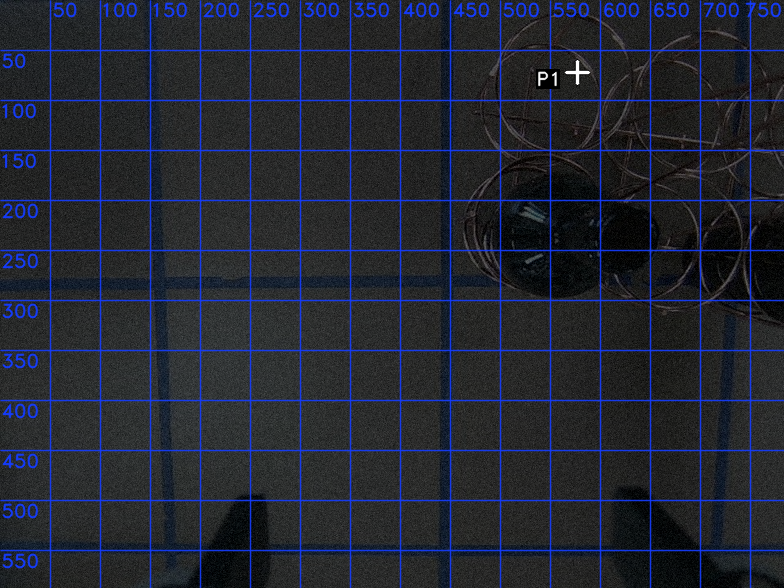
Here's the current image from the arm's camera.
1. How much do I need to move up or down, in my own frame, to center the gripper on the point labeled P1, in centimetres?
up 20.3 centimeters
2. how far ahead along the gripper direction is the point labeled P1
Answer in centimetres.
32.9 centimeters
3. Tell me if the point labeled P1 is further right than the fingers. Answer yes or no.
yes
